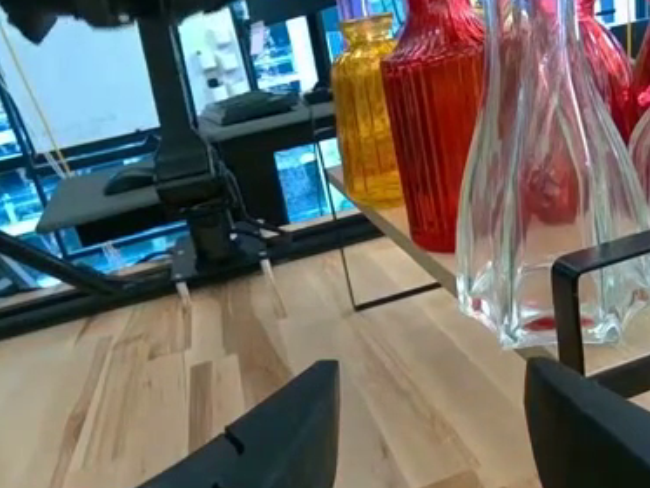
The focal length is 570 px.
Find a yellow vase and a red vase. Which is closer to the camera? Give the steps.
Yellow vase: pixel (373, 187), depth ≈ 36.5 cm
Red vase: pixel (434, 63), depth ≈ 23.4 cm
Comparison: 23.4 < 36.5
Closer: red vase
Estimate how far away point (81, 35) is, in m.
3.000
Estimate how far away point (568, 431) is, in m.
0.086
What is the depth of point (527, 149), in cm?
15.8
